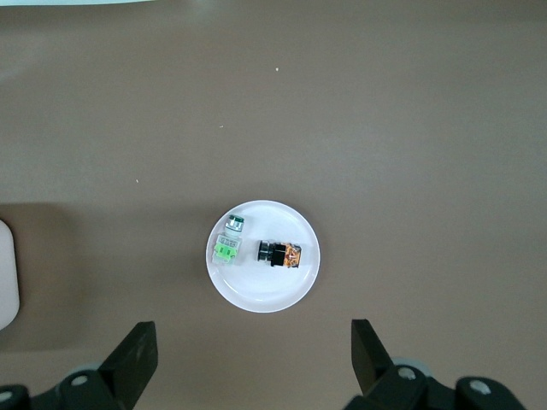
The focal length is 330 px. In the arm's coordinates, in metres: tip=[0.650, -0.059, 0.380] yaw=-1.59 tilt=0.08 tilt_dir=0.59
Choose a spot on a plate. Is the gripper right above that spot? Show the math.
Plate: pixel (257, 286)
Spot straight below the gripper: (277, 230)
Error right in the image ≈ -0.034 m
Error up in the image ≈ -0.093 m
Image right, in the arm's axes = (cos(yaw), sin(yaw)) = (cos(-1.59), sin(-1.59)) = (-0.019, -1.000)
Image up, in the arm's axes = (-sin(yaw), cos(yaw)) = (1.000, -0.019)
Move = error right × image right + error up × image up = -0.034 × (-0.019, -1.000) + (-0.093) × (1.000, -0.019) = (-0.092, 0.036) m
Goal = tip + move = (0.650, -0.059) + (-0.092, 0.036) = (0.558, -0.023) m
Distance to move = √((-0.092)² + 0.036²) = 0.099 m
Lined up (within 0.02 m)? 0.099 ≥ 0.02, so no
